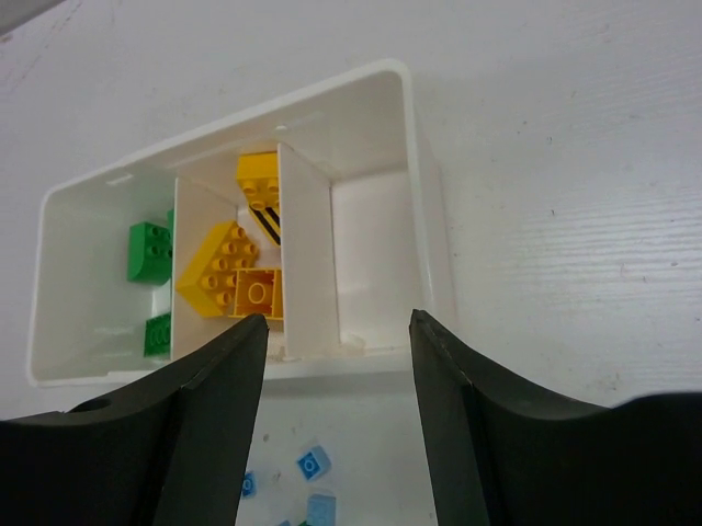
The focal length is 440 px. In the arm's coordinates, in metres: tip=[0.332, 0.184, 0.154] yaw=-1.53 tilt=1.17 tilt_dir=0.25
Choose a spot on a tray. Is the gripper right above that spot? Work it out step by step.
Tray: at (422, 164)
Where the gripper would land: (442, 343)
Gap right in the picture ~ 0.019 m (measured parallel to the ground, though from here the point appears left of the landing spot)
Gap up in the picture ~ 0.075 m
Picture right, in the arm's axes = (cos(yaw), sin(yaw)) = (cos(-1.53), sin(-1.53)) = (0.041, -0.999)
Picture up, in the arm's axes = (-sin(yaw), cos(yaw)) = (0.999, 0.041)
Move = gap right * picture right + gap up * picture up = 0.019 * (0.041, -0.999) + 0.075 * (0.999, 0.041) = (0.076, -0.016) m
Target = tip + move = (0.332, 0.184) + (0.076, -0.016) = (0.408, 0.168) m
Length of the move = sqrt(0.076**2 + (-0.016)**2) = 0.078 m
Lined up (within 0.02 m)? 0.078 >= 0.02, so no
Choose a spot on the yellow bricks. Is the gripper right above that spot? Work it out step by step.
Yellow bricks: at (225, 273)
Where the gripper would land: (442, 343)
Gap right in the picture ~ -0.131 m
Gap up in the picture ~ 0.049 m
Picture right, in the arm's axes = (cos(yaw), sin(yaw)) = (cos(-1.53), sin(-1.53)) = (0.041, -0.999)
Picture up, in the arm's axes = (-sin(yaw), cos(yaw)) = (0.999, 0.041)
Move = gap right * picture right + gap up * picture up = -0.131 * (0.041, -0.999) + 0.049 * (0.999, 0.041) = (0.044, 0.133) m
Target = tip + move = (0.332, 0.184) + (0.044, 0.133) = (0.376, 0.317) m
Length of the move = sqrt(0.044**2 + 0.133**2) = 0.140 m
Lined up (within 0.02 m)? 0.140 >= 0.02, so no
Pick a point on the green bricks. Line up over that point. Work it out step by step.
Green bricks: at (148, 250)
Where the gripper would land: (442, 343)
Gap right in the picture ~ -0.225 m
Gap up in the picture ~ 0.080 m
Picture right, in the arm's axes = (cos(yaw), sin(yaw)) = (cos(-1.53), sin(-1.53)) = (0.041, -0.999)
Picture up, in the arm's axes = (-sin(yaw), cos(yaw)) = (0.999, 0.041)
Move = gap right * picture right + gap up * picture up = -0.225 * (0.041, -0.999) + 0.080 * (0.999, 0.041) = (0.071, 0.228) m
Target = tip + move = (0.332, 0.184) + (0.071, 0.228) = (0.403, 0.412) m
Length of the move = sqrt(0.071**2 + 0.228**2) = 0.239 m
Lined up already (within 0.02 m)? 0.239 >= 0.02, so no
